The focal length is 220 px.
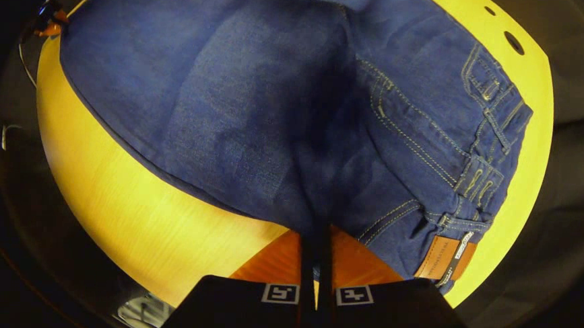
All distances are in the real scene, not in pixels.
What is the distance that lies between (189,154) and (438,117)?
20.5cm

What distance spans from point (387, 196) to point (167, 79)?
21.9 centimetres

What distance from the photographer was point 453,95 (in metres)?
0.14

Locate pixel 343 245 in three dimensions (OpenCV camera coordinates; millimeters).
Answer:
(28, 54, 112)

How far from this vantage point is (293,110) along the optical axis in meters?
0.15

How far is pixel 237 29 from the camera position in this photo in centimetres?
15.5

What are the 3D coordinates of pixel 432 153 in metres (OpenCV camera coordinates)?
(0.108, -0.006, 0.141)

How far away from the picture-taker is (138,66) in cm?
16.3

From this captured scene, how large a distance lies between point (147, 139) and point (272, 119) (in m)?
0.12

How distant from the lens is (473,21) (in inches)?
6.26

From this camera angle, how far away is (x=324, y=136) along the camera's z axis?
15.1 centimetres

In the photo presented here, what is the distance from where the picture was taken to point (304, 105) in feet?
0.50

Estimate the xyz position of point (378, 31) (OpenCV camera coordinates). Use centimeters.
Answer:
(7.7, -13.6, 15.0)

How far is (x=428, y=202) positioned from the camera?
13.9 cm

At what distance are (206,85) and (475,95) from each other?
0.25 m

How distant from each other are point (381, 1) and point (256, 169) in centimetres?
22.9

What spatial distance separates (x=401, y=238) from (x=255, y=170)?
0.12m

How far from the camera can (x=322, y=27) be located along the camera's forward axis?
0.15m
